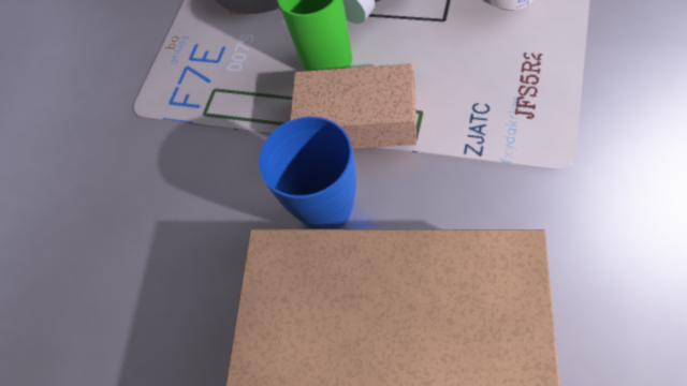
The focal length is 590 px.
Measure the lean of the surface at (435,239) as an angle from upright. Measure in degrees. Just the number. 90
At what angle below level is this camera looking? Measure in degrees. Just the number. 60
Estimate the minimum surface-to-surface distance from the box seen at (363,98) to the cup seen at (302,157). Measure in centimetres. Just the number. 2.2
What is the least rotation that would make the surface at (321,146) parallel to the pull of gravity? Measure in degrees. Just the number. 7
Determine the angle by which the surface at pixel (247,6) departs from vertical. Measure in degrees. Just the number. 0
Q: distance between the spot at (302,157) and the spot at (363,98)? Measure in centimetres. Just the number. 6.1
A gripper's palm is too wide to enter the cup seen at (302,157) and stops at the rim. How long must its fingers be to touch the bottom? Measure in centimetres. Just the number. 6.9
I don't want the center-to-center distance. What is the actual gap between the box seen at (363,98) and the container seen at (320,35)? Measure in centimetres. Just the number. 1.3
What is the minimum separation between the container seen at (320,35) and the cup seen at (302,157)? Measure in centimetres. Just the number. 8.1
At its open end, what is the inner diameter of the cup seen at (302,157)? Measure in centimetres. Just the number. 5.2
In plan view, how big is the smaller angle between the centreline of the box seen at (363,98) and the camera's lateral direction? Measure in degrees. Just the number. 2
